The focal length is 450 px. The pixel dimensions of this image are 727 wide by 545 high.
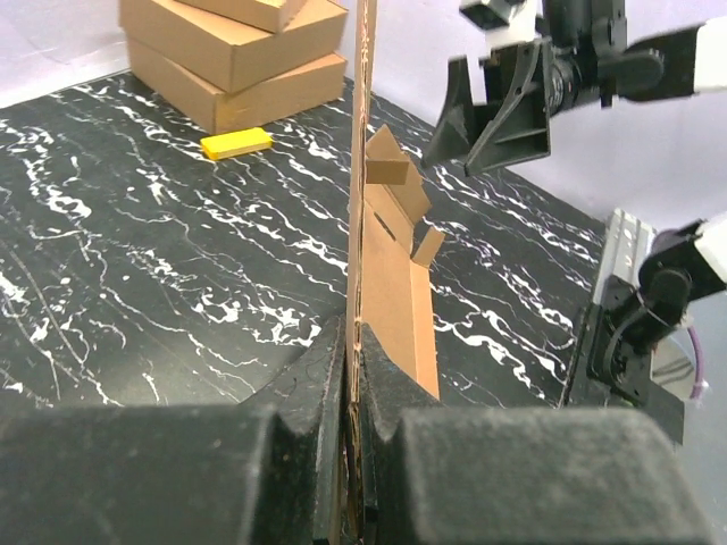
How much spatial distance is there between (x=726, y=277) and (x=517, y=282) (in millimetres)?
207

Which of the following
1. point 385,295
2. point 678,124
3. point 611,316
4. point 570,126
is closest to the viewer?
point 385,295

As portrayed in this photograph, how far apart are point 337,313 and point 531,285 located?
26.9cm

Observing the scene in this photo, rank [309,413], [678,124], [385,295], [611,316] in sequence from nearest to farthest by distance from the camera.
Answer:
[309,413] → [385,295] → [611,316] → [678,124]

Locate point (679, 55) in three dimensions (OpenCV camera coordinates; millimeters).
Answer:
(276, -187, 374)

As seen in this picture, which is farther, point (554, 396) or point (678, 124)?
point (678, 124)

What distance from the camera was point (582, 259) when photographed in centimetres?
63.6

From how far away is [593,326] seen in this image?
547mm

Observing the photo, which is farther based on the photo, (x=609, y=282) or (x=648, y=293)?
(x=609, y=282)

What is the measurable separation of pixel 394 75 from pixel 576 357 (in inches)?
22.72

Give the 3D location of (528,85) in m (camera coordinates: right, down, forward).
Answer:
(0.149, -0.163, 0.381)

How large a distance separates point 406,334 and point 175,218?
0.277 metres

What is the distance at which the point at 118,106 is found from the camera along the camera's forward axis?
1.882 ft

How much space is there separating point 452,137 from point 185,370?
35.1 centimetres

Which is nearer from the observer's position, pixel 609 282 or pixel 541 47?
pixel 541 47

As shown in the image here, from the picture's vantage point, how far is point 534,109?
39.5cm

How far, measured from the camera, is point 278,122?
2.131 ft

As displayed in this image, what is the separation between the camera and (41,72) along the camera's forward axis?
549mm

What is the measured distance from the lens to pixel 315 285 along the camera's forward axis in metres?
0.469

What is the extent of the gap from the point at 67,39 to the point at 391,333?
22.24 inches

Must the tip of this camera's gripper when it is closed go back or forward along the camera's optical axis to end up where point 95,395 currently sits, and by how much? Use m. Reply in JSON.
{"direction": "forward", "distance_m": 0.189}

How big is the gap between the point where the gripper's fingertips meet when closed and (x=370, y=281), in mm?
185

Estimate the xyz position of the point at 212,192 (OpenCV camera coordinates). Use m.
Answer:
(-0.165, -0.096, 0.517)

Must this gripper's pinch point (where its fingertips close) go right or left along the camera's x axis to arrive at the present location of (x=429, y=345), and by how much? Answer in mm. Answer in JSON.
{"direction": "right", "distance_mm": 72}

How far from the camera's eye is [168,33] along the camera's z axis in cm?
53.8

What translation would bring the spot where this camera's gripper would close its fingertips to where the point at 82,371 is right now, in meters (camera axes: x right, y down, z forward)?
(-0.213, 0.057, 0.198)

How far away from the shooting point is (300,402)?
0.263 feet
